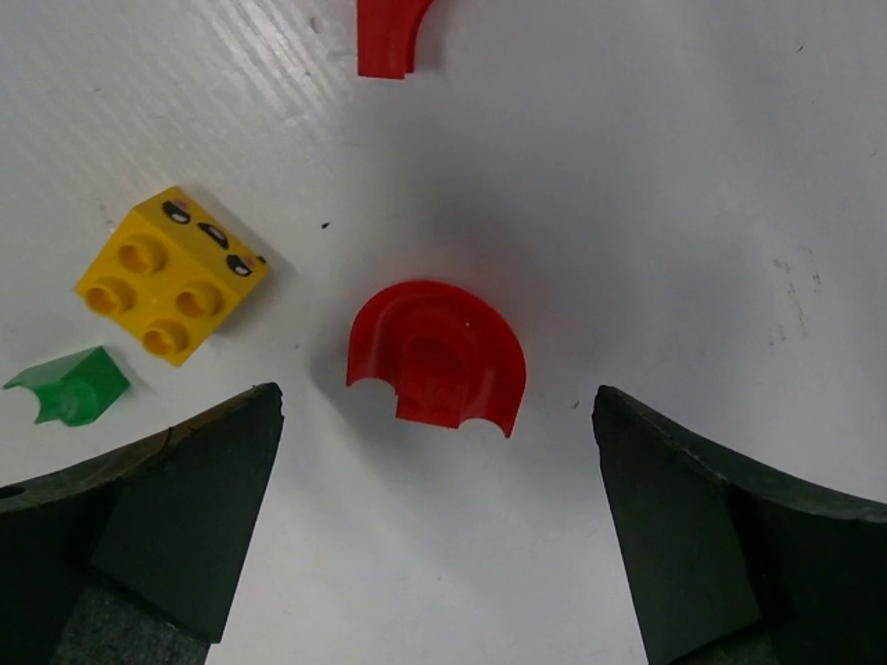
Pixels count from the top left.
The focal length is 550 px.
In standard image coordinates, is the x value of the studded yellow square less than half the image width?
yes
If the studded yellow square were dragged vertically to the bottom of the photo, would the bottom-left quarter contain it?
yes
